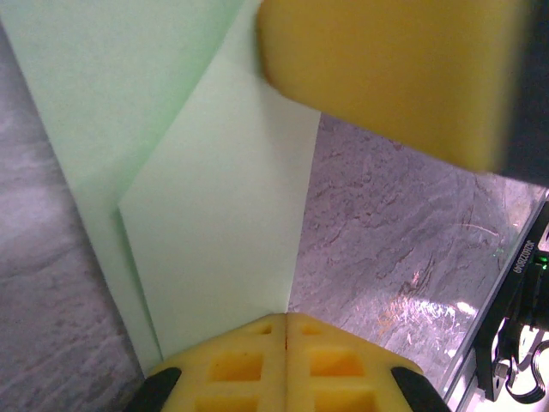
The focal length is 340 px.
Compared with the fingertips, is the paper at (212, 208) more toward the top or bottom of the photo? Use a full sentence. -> The paper at (212, 208) is closer to the top edge than the fingertips.
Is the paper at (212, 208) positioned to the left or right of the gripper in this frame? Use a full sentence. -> The side of the gripper that the paper at (212, 208) is on is the left.
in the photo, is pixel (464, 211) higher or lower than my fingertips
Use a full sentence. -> Pixel (464, 211) is higher in the photo.
